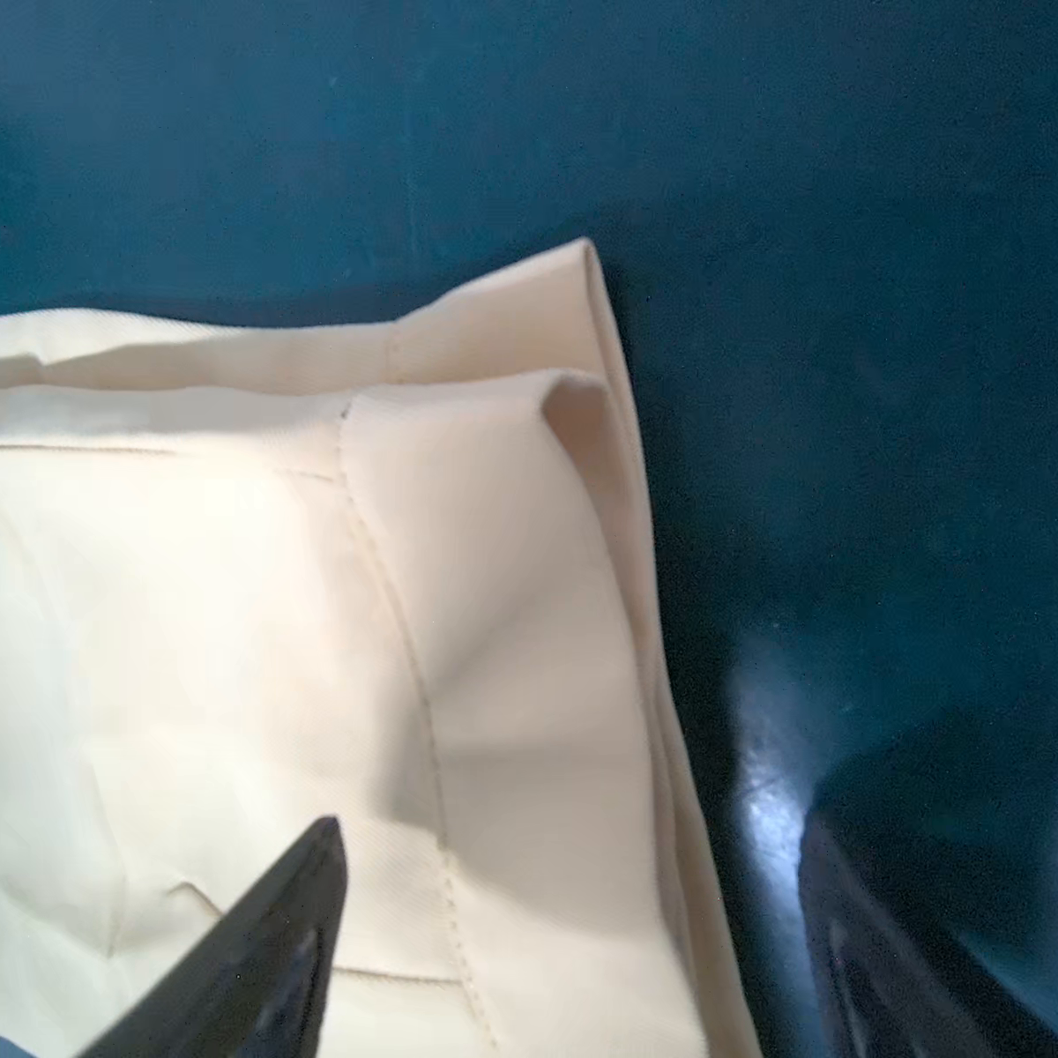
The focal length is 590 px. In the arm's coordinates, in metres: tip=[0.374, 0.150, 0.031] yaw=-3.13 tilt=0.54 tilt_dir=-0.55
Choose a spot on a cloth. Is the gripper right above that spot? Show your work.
Cloth: pixel (229, 582)
Where the gripper would land: (557, 851)
Gap right in the picture ≈ -0.065 m
Gap up in the picture ≈ 0.035 m
Picture right, in the arm's axes = (cos(yaw), sin(yaw)) = (cos(-3.13), sin(-3.13)) = (-1.000, -0.012)
Picture up, in the arm's axes = (-sin(yaw), cos(yaw)) = (0.012, -1.000)
Move = gap right × picture right + gap up × picture up = -0.065 × (-1.000, -0.012) + 0.035 × (0.012, -1.000) = (0.065, -0.034) m
Target = tip + move = (0.374, 0.150) + (0.065, -0.034) = (0.439, 0.116) m
Distance to move = √(0.065² + (-0.034)²) = 0.073 m
Lined up (within 0.02 m)? 0.073 ≥ 0.02, so no
